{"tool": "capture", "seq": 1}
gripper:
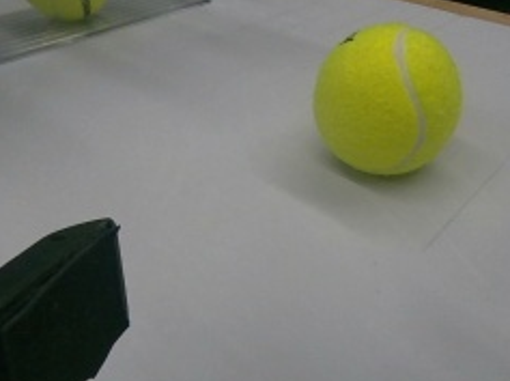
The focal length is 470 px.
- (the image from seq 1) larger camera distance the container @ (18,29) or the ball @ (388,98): The container
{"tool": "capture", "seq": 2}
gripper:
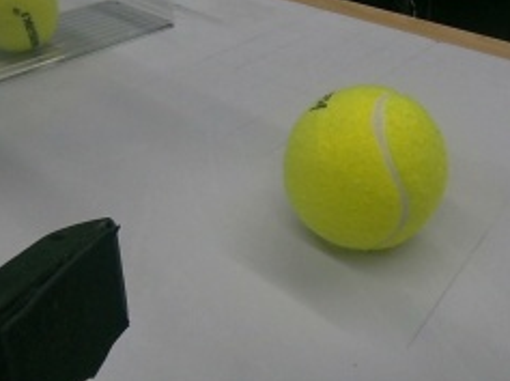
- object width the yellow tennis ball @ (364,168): 62 mm
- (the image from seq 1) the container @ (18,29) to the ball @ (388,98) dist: 294 mm
